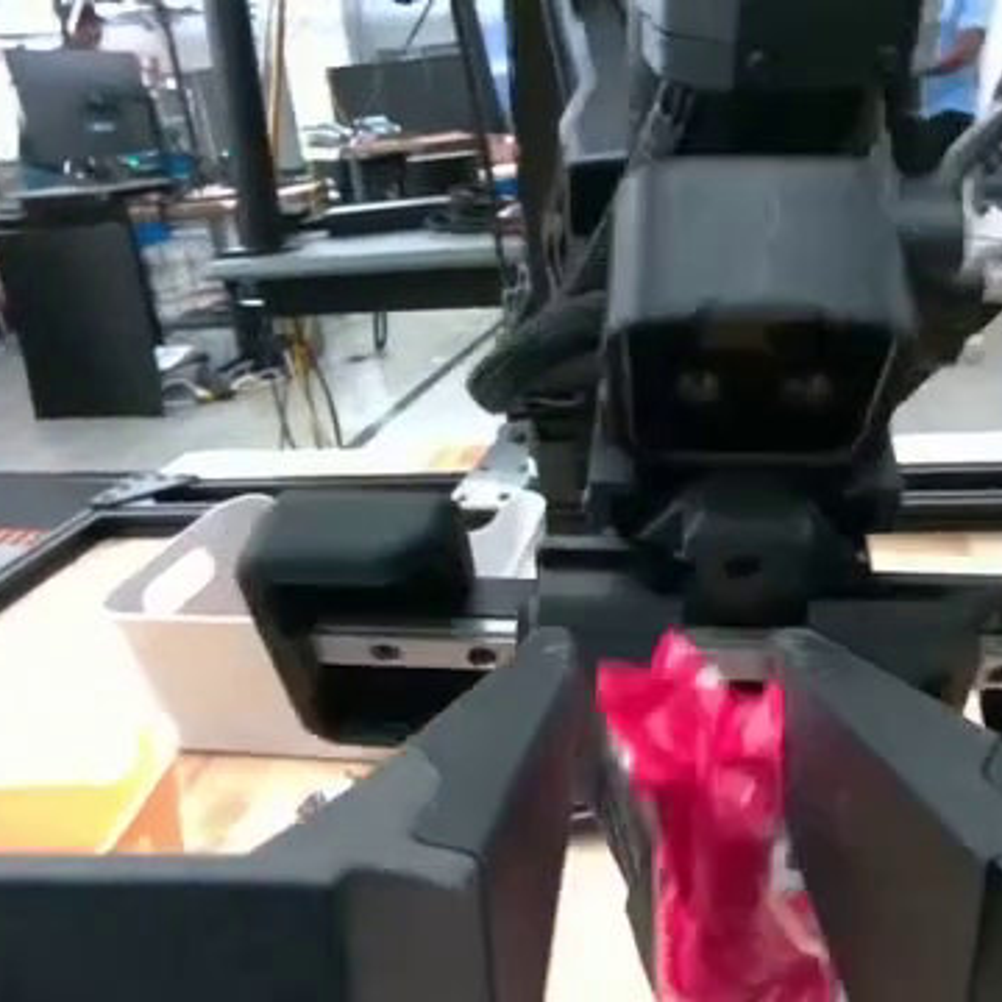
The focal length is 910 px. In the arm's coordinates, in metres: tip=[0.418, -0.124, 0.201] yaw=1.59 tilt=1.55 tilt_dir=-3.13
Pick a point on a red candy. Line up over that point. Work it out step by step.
Red candy: at (702, 808)
Going straight down, the gripper lands at: (675, 701)
Error right in the image ~ 0.002 m
Error up in the image ~ -0.011 m
Image right, in the arm's axes = (cos(yaw), sin(yaw)) = (cos(1.59), sin(1.59)) = (-0.019, 1.000)
Image up, in the arm's axes = (-sin(yaw), cos(yaw)) = (-1.000, -0.019)
Move = error right * image right + error up * image up = 0.002 * (-0.019, 1.000) + (-0.011) * (-1.000, -0.019) = (0.011, 0.002) m
New position = tip + move = (0.418, -0.124) + (0.011, 0.002) = (0.429, -0.122) m
Distance to move = sqrt(0.011**2 + 0.002**2) = 0.011 m
Lined up already (within 0.02 m)? 0.011 < 0.02, so yes
